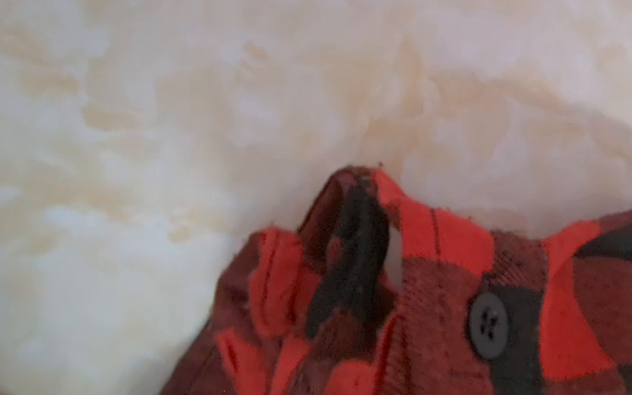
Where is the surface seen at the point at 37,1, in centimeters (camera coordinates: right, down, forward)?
(-7.2, -5.0, 15.8)

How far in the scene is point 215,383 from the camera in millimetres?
150

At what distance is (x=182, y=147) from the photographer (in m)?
0.153

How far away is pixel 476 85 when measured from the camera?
5.49 inches

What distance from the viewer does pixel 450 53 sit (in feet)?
0.460

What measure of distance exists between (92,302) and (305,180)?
7.0 cm

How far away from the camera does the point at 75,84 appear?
6.19 inches

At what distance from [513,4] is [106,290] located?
0.474 ft

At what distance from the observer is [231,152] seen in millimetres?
151

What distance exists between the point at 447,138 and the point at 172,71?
0.081 metres

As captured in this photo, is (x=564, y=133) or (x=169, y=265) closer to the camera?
(x=564, y=133)

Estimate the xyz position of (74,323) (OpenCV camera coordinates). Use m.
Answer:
(-0.066, 0.035, 0.160)

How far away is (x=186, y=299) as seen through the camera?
0.509 feet

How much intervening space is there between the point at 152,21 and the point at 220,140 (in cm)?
3.6

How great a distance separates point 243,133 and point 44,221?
0.060m

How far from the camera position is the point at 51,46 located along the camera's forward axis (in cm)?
15.8

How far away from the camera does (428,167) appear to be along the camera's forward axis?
0.142 metres

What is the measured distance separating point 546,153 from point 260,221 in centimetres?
9.0

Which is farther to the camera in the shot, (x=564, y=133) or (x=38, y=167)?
(x=38, y=167)

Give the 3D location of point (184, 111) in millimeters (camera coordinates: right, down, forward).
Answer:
(-35, -23, 153)

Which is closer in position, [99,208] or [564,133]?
[564,133]
